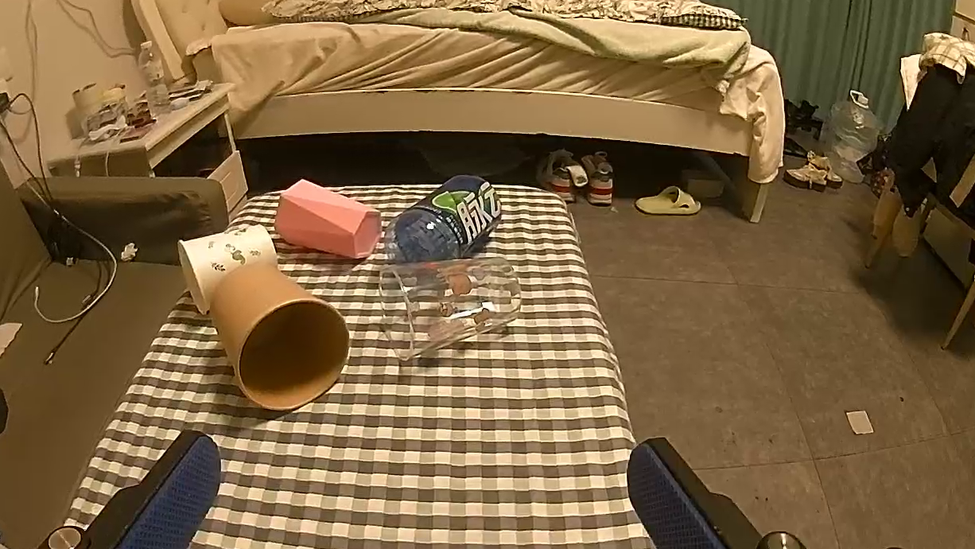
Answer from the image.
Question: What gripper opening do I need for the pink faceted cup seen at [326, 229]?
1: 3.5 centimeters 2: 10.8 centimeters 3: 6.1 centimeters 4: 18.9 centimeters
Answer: 3

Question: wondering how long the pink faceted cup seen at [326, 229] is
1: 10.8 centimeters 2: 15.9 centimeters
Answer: 1

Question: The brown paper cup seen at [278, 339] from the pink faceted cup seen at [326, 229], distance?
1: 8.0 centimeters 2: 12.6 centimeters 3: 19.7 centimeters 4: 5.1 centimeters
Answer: 2

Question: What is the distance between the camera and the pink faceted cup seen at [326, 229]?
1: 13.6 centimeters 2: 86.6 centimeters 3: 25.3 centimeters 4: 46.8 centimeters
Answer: 4

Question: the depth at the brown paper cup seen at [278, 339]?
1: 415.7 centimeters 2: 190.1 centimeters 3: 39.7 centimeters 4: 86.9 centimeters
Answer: 3

